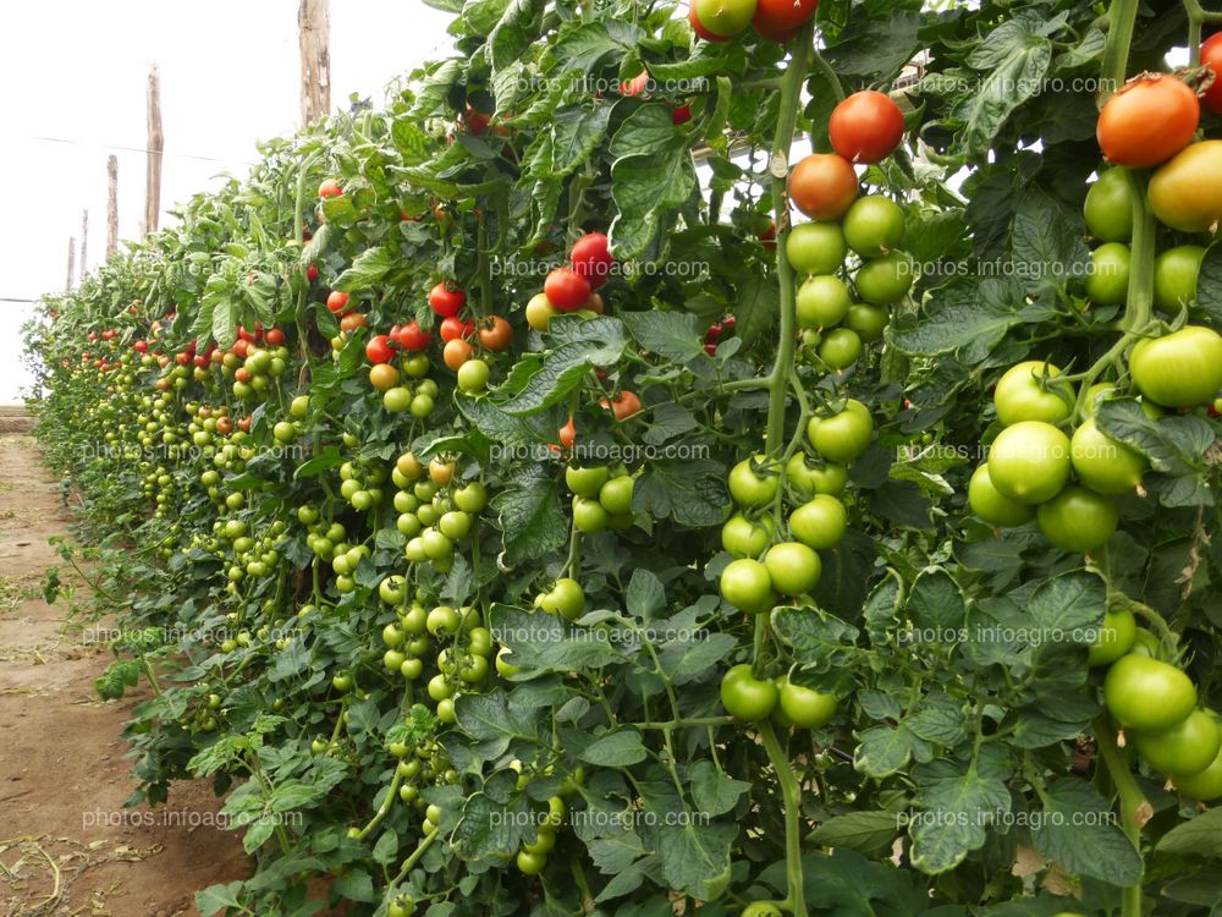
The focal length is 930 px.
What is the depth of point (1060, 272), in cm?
67.4
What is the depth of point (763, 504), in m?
0.821
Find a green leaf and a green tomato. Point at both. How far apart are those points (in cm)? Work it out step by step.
Green leaf: pixel (957, 807), depth ≈ 63.1 cm
Green tomato: pixel (1148, 693), depth ≈ 60.2 cm
Offset in the image plane ≈ 14.1 cm
Depth offset = 63.1 - 60.2 = 2.9 cm
Straight-line distance = √(offset in the image plane² + depth offset²) = √(14.1² + 2.9²) = 14.4 cm
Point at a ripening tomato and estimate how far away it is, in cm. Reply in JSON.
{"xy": [1148, 121], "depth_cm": 59.1}
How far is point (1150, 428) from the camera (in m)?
0.561
